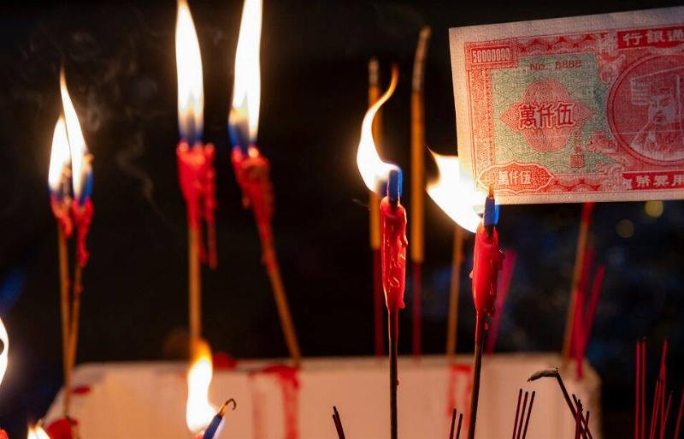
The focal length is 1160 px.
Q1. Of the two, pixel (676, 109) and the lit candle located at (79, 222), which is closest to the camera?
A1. pixel (676, 109)

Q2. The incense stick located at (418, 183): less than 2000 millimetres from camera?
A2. yes

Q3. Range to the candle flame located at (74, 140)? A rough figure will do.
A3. approx. 717 millimetres

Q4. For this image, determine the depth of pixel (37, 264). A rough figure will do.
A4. approx. 936 millimetres

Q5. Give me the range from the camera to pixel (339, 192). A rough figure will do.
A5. approx. 907 millimetres

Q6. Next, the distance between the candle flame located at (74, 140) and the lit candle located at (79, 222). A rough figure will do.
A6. approx. 51 millimetres

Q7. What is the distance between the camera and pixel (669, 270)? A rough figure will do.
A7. approx. 894 millimetres

